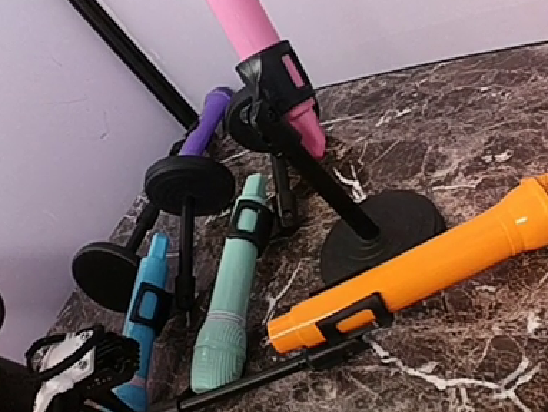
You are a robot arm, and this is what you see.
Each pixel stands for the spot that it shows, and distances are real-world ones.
line length point (507, 354) to point (331, 26)	0.494 m.
real distance point (162, 105) to point (103, 180)	0.200 m.
camera range to point (103, 180)	0.876 m.
more distant: point (389, 391) or point (162, 105)	Point (162, 105).
